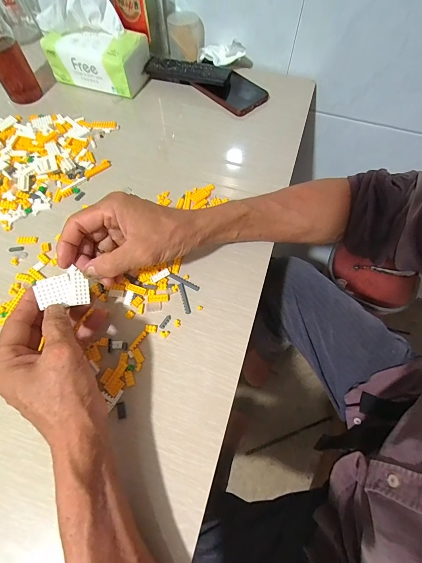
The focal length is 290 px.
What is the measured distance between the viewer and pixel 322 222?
1.154ft

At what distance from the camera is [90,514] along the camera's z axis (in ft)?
0.67

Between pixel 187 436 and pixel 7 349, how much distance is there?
0.18 meters

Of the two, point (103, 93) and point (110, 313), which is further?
point (103, 93)

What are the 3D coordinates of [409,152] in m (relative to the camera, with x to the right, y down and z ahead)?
(0.414, -0.270, 0.608)

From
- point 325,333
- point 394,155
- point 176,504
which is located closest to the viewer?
point 176,504

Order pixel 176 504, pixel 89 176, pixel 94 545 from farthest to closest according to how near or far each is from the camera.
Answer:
pixel 89 176
pixel 176 504
pixel 94 545

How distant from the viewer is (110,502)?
0.714 ft

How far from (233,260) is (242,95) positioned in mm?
351

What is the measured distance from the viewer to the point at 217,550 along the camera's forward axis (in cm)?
37.3

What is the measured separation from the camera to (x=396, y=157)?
0.62 metres

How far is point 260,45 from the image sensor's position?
0.55m

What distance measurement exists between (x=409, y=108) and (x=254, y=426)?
2.678 feet

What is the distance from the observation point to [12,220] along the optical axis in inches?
15.70

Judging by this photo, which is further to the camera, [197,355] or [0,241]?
[0,241]

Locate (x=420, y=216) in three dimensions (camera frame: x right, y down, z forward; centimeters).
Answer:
(21.0, -6.5, 29.2)

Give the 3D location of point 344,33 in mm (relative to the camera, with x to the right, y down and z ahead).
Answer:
(221, -409, 480)

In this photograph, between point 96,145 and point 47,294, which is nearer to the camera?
point 47,294

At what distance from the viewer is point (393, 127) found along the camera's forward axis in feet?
1.91

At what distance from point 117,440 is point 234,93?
1.890ft

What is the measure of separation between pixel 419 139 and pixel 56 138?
0.68 metres

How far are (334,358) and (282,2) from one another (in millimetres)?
572

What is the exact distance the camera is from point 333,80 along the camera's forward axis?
21.70 inches
